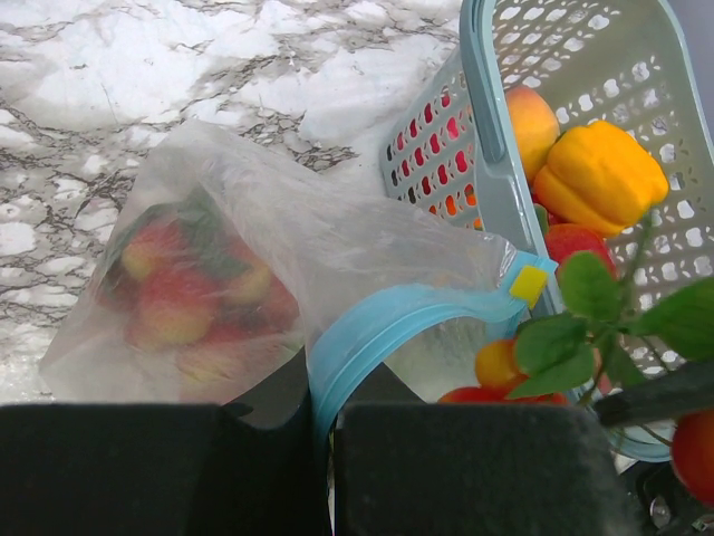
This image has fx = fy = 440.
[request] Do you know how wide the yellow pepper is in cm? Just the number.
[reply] 8.3
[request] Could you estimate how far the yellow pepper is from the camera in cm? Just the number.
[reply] 31.4
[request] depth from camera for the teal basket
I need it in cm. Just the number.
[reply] 33.5
